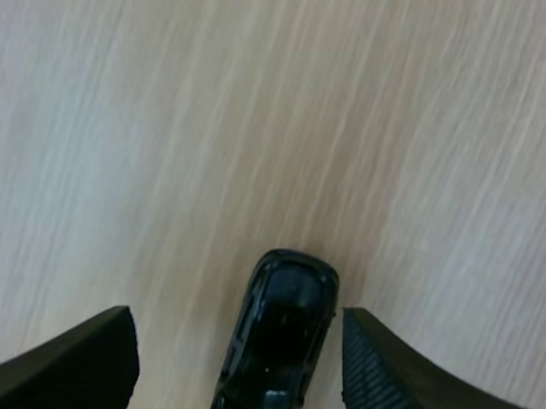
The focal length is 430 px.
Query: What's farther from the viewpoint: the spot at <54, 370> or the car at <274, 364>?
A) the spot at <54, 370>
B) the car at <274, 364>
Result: B)
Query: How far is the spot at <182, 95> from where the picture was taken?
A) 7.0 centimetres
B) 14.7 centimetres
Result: B)
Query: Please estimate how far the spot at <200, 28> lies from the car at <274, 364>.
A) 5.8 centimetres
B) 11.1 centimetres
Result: B)
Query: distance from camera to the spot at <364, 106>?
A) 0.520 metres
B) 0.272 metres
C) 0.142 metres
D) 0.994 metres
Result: C)
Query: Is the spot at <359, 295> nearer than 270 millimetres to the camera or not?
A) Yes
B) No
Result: A)
